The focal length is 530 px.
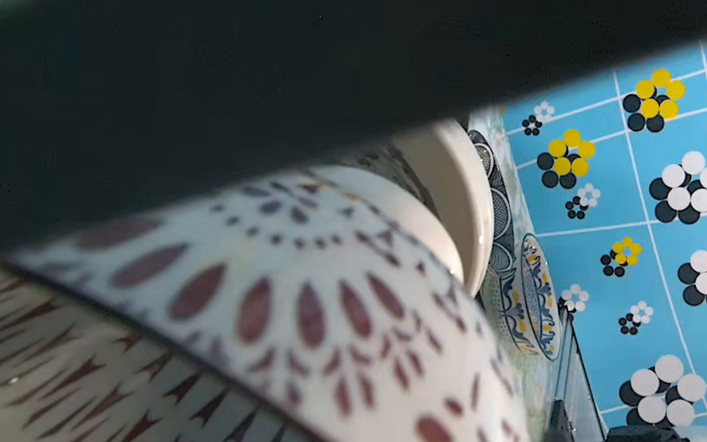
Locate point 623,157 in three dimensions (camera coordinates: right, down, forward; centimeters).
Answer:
(41.1, -8.8, 74.3)

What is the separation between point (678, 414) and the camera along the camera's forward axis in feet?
2.657

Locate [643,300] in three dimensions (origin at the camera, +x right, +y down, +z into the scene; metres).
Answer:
(0.461, 0.126, 0.787)

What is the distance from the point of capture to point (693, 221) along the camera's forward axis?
719 millimetres

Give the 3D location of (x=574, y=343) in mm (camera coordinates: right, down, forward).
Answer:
(371, 196, 860)

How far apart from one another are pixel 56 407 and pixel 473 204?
0.127m

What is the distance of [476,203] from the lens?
0.652 feet

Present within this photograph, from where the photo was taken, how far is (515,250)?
1.712 feet

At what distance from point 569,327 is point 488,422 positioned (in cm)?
87.2

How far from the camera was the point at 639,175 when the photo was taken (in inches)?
29.09

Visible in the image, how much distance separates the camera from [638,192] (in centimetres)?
74.6

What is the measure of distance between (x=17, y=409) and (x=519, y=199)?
70.5cm

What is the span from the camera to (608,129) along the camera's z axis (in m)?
0.742

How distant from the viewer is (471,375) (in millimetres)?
72

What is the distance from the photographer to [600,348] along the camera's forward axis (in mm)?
840
